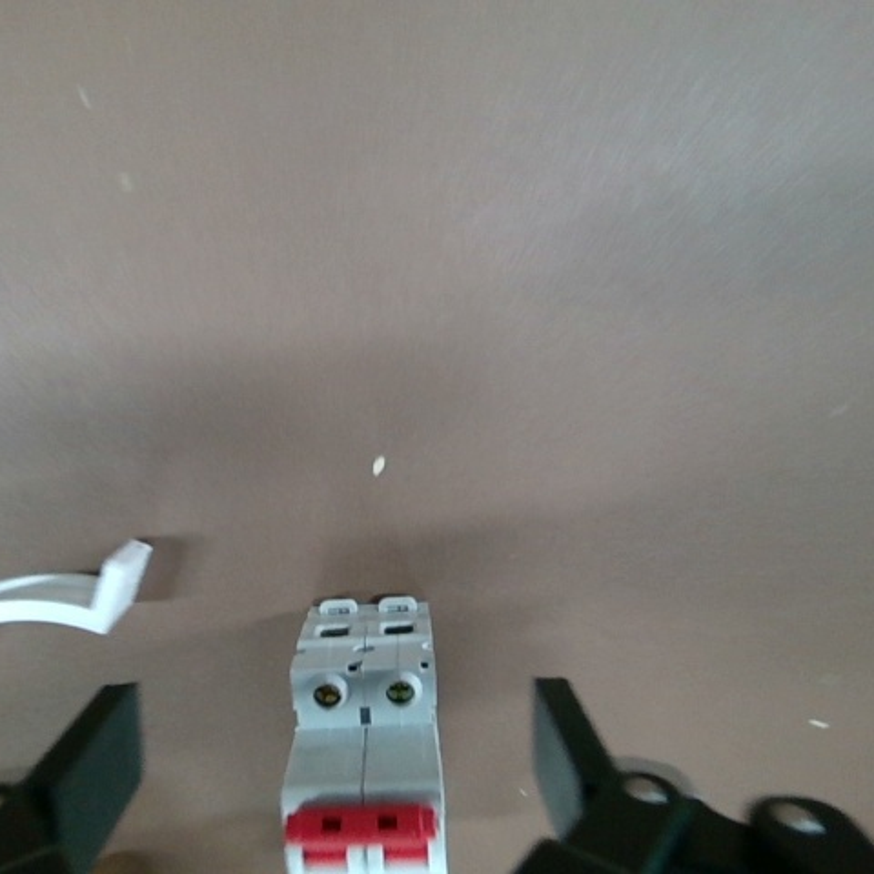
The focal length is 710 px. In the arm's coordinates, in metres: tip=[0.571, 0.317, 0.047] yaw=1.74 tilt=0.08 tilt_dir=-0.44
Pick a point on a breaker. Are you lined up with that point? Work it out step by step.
Breaker: at (363, 754)
Where the gripper would land: (338, 686)
Gap right in the image ≈ 0.006 m
Gap up in the image ≈ -0.012 m
Image right, in the arm's axes = (cos(yaw), sin(yaw)) = (cos(1.74), sin(1.74)) = (-0.168, 0.986)
Image up, in the arm's axes = (-sin(yaw), cos(yaw)) = (-0.986, -0.168)
Move = gap right × image right + gap up × image up = 0.006 × (-0.168, 0.986) + (-0.012) × (-0.986, -0.168) = (0.011, 0.008) m
Target = tip + move = (0.571, 0.317) + (0.011, 0.008) = (0.582, 0.325) m
Length of the move = √(0.011² + 0.008²) = 0.014 m
Lined up (within 0.02 m)? 0.014 < 0.02, so yes
